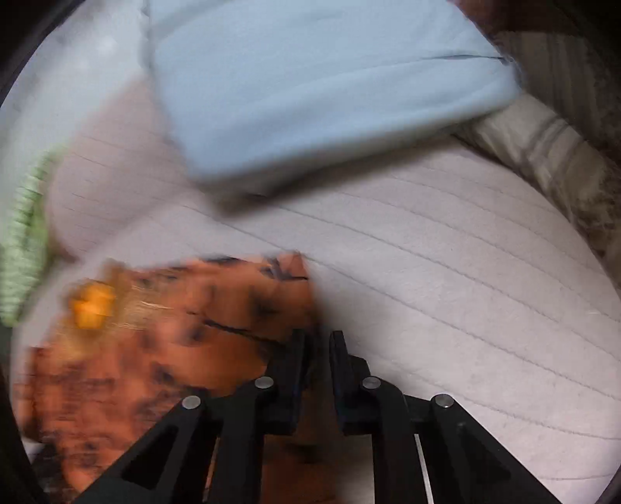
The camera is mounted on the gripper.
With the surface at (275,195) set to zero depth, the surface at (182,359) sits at -9 centimeters.
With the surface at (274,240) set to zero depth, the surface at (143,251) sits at 6 centimeters.
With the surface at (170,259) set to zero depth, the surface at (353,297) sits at -7 centimeters.
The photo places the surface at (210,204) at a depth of 24 centimeters.
